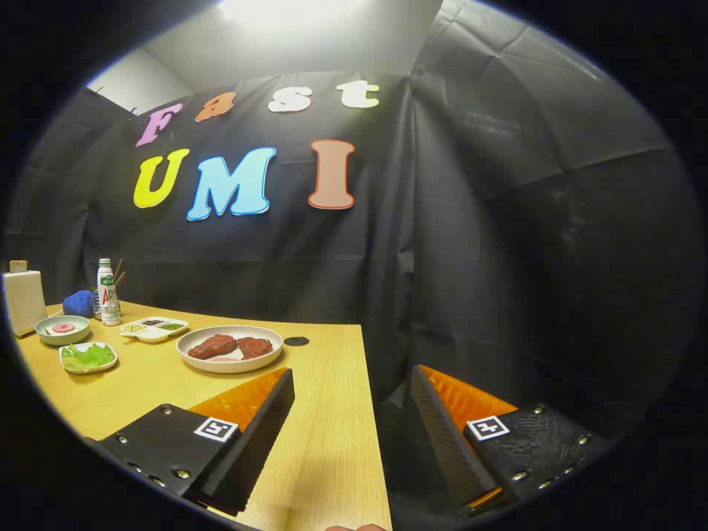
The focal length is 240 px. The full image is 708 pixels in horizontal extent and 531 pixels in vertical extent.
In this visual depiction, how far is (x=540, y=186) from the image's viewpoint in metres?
0.46

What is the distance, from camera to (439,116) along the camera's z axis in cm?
57.8

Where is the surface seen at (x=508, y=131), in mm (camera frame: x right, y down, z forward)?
(430, -440, 470)

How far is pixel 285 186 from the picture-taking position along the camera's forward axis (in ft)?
2.45

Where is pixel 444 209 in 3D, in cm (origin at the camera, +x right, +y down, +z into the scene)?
(25.4, -18.5, 63.4)

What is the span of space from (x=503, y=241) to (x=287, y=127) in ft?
2.83

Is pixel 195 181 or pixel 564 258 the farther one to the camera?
pixel 195 181

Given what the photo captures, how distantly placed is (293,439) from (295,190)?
76.0cm

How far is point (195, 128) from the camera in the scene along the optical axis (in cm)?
69.3

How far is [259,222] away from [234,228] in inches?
3.79

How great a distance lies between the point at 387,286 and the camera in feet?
2.37

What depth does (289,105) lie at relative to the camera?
2.460 feet

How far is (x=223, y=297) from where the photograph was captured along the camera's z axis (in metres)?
0.72

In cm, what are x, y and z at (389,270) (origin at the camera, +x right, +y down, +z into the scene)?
(10.8, 1.6, 72.5)

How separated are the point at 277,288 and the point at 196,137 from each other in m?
0.82

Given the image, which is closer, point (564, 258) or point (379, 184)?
point (564, 258)

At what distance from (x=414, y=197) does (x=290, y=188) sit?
399 millimetres

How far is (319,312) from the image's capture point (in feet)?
2.35

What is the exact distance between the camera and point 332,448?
0.16 m

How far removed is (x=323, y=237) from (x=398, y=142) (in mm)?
429
